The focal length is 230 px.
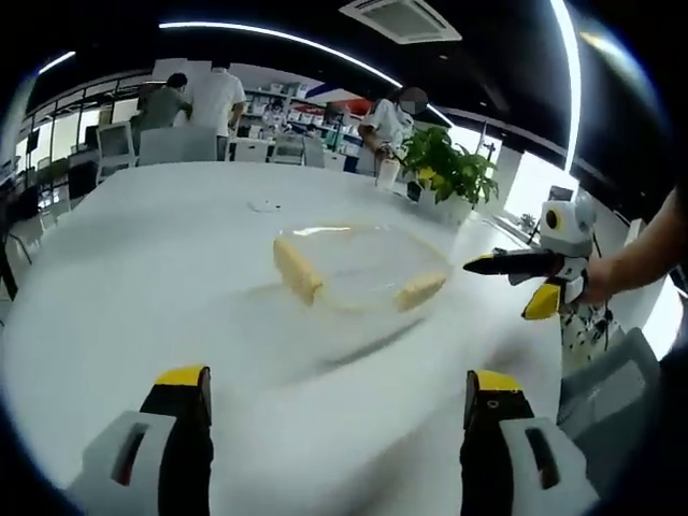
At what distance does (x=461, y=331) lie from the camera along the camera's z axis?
25.1cm

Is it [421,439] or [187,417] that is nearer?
[187,417]

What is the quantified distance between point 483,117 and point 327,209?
5957 mm

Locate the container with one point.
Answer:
(359,273)

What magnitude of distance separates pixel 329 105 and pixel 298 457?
452.0 centimetres

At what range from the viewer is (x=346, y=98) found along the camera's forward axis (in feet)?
15.844

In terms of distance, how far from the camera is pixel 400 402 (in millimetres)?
154

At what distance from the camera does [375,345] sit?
0.203 meters

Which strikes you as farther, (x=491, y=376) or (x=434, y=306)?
(x=434, y=306)

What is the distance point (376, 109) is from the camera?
1463 millimetres

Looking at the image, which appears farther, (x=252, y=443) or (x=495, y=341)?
(x=495, y=341)

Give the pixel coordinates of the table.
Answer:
[130, 281]

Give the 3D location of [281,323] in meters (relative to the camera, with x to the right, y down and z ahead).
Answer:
(-0.054, 0.052, 0.199)

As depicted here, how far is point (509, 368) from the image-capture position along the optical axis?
0.671ft

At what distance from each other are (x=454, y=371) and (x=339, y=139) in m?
4.405

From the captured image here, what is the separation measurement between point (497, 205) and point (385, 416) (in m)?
6.075

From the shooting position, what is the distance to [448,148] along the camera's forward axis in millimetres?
622

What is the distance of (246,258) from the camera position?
0.884 feet

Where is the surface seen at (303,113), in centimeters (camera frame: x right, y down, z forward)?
(-90.1, -378.5, 468.8)
